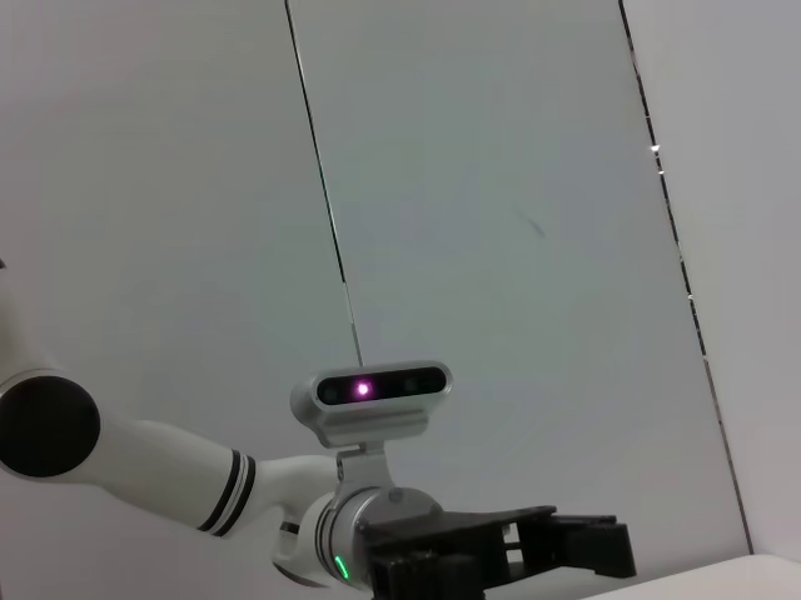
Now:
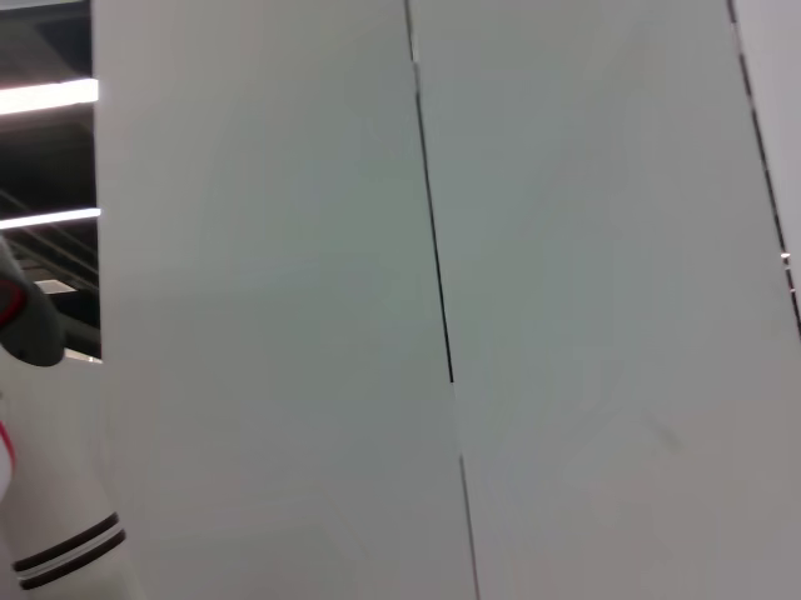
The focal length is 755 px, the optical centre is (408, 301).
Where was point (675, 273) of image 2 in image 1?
[532, 71]
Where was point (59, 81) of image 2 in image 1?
out of view
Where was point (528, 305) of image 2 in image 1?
[396, 107]
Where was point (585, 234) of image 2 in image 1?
[446, 34]
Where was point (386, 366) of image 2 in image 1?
[255, 174]
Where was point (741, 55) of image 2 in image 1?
out of view
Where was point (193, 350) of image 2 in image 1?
[38, 165]
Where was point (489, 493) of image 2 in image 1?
[370, 290]
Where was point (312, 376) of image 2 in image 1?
[176, 187]
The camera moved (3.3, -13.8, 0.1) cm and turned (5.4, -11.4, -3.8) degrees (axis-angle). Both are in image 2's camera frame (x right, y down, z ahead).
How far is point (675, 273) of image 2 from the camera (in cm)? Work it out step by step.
Match in image 1: (532, 71)
Lens distortion: small
Corrected for the turn = (532, 71) rotated by (-5.4, 11.4, 3.8) degrees = (702, 150)
Shift in y = 150 − 273 = -123 px
Pixels from centre = 150 − 301 = -151 px
Depth = (focal length × move down − pixels from centre × move ahead) ÷ shift = (755 × (-13.8) − (-151) × 0.1) ÷ (-123) = (-10419 − (-15.1)) ÷ (-123) = -10403.9 ÷ (-123) = 84.6 cm
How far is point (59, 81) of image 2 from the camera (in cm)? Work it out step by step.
Match in image 1: out of view, so can't triangulate
Depth by eye ≈ 316.9 cm
